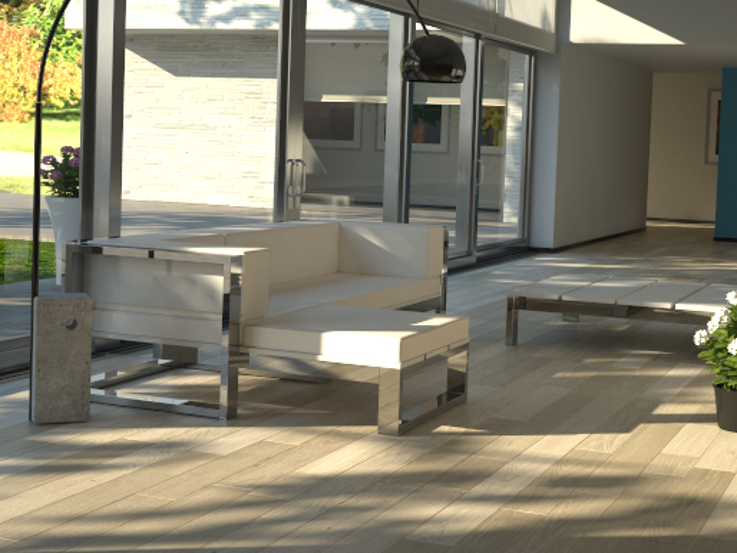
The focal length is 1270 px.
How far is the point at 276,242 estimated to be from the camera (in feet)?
21.0

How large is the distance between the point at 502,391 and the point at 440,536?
2.17 metres

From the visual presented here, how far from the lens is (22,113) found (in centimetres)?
581

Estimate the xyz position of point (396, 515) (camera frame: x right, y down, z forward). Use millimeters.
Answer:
(85, 708, 3823)

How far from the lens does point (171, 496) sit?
13.0ft

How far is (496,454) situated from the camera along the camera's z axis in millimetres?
4581

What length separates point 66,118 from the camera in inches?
240

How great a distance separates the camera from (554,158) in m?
13.2

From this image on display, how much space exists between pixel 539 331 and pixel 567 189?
245 inches

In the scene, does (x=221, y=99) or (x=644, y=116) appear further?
(x=644, y=116)

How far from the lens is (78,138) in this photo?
20.3 feet

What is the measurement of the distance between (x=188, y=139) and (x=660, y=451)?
10.9 feet

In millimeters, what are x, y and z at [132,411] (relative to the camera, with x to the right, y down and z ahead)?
(-931, 534, 5131)

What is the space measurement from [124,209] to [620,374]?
2.60 meters

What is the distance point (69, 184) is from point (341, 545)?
3190 mm

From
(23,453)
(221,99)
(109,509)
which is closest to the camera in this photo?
(109,509)

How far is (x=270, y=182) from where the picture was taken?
780 cm

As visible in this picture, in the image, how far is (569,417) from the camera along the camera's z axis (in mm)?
5239

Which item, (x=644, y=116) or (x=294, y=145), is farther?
(x=644, y=116)

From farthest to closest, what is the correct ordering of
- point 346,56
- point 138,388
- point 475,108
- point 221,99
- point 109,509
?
point 475,108, point 346,56, point 221,99, point 138,388, point 109,509

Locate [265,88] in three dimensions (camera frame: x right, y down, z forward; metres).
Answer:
(-0.62, -1.14, 7.65)

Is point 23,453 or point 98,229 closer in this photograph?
point 23,453

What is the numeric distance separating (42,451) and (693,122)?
16677 millimetres
